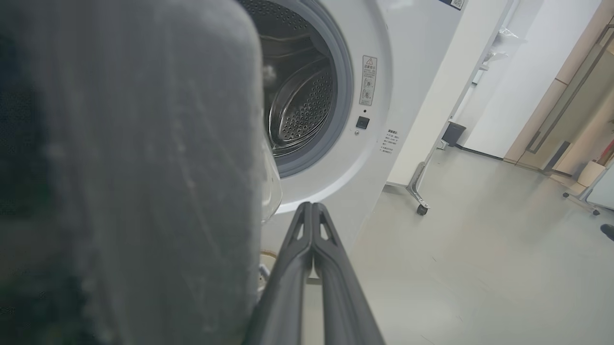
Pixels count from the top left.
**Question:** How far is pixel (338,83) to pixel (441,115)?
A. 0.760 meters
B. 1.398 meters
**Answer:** A

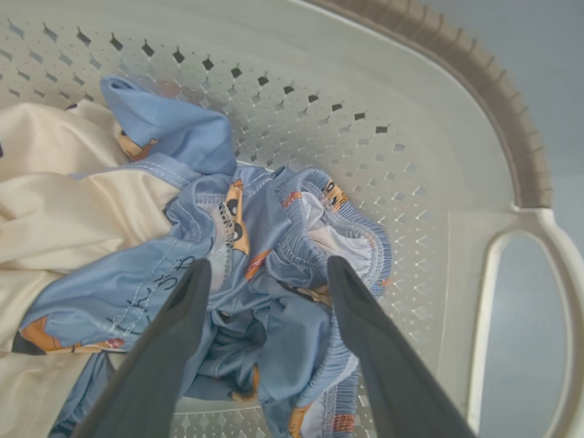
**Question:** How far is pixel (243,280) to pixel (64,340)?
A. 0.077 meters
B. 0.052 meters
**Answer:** A

